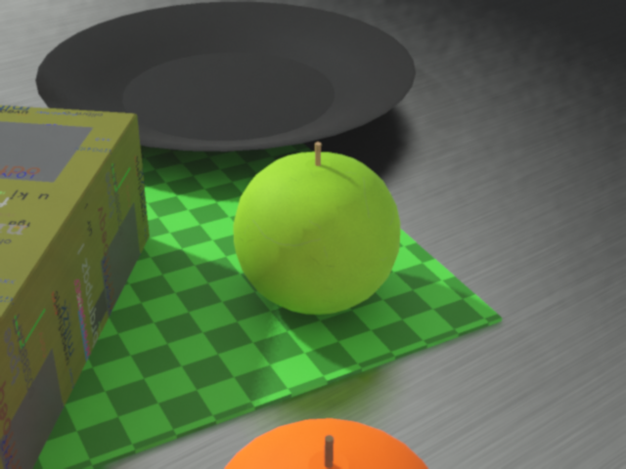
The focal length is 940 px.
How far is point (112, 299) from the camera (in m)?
0.427
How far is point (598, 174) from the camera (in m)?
0.544
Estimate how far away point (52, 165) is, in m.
0.398
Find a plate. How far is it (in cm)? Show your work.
Pixel: (230, 74)
Edges: (36, 76), (414, 76)
Size in pixels = 414 - 36 = 378 px
Physical size ≈ 23.8 cm
Distance from the camera = focal length · physical size / size in pixels = 940 · 23.8 / 378 = 59.2 cm
